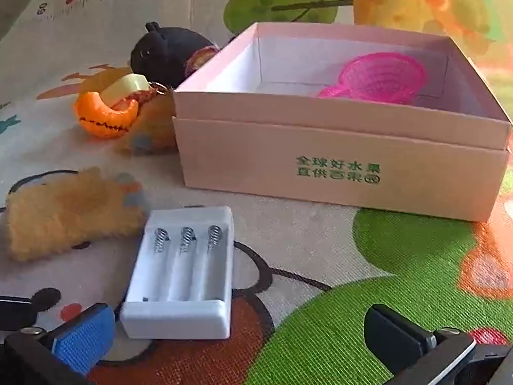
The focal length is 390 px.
**The pink basket near <382, 77> is the destination. Which way should the battery charger near <184, 275> be pushed: left or right?**
right

**Is the battery charger near <184, 275> narrow enough to be grasped by fingers that can open only to 7 centimetres? (yes/no)**
yes

**Is the pink basket near <382, 77> farther from the camera or closer to it than the battery charger near <184, 275>?**
farther

